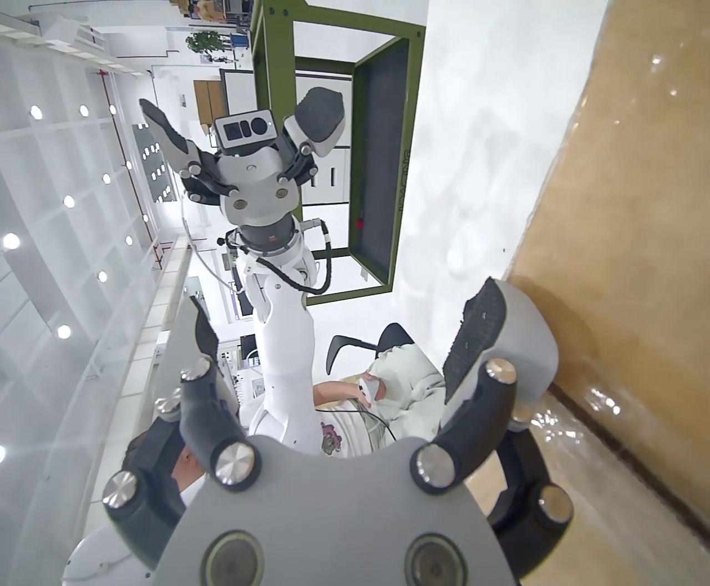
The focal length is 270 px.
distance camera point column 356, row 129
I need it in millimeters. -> ~859 mm
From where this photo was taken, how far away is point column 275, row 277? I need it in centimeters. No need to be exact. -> ~32 cm
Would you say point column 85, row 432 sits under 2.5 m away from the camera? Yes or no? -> no
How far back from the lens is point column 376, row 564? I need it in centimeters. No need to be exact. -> ~4 cm
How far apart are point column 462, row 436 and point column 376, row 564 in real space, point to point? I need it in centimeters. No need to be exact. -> ~3 cm
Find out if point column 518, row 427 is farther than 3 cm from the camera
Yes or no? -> yes
